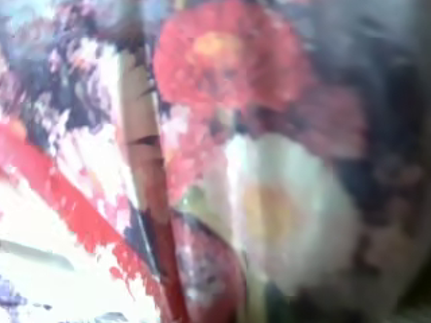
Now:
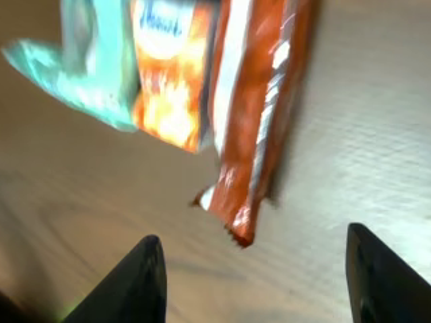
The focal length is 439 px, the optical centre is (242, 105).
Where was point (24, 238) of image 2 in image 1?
out of view
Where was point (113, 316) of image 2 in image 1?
on the gripper
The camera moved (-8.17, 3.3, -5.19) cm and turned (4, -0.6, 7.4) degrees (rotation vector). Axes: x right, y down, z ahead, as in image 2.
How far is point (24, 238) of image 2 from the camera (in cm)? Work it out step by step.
Same point in image 1: out of view, so can't triangulate
Depth by eye ≈ 42.9 cm
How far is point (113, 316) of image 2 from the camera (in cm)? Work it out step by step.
Same point in image 1: it moves with the camera, so can't triangulate
Depth by eye ≈ 6.1 cm
